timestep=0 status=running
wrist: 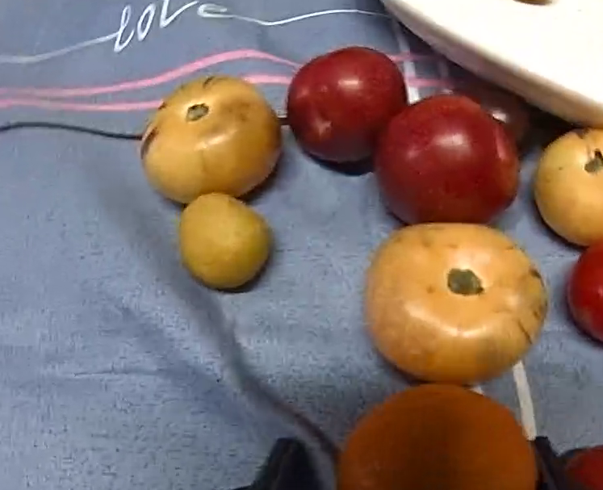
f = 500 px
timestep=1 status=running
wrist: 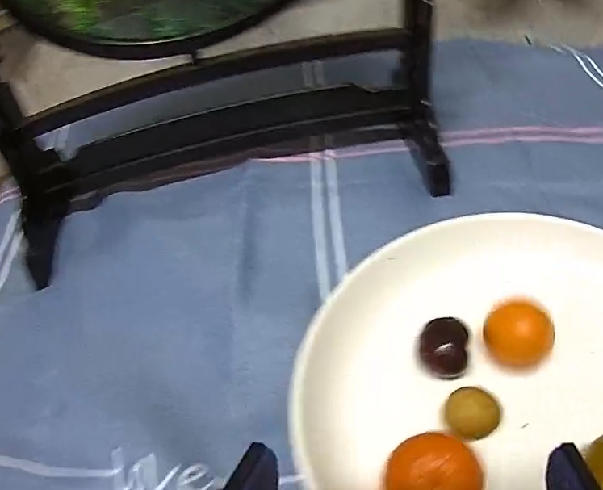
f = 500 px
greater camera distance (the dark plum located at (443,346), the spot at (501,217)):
the spot at (501,217)
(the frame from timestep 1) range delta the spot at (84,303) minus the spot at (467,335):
0.101 m
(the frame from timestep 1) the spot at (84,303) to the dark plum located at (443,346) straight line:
0.259 m
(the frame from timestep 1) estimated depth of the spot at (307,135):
0.408 m
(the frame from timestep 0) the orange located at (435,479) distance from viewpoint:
0.082 m
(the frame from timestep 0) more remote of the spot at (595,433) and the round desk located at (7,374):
the round desk located at (7,374)
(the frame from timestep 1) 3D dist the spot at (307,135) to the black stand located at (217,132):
0.075 m
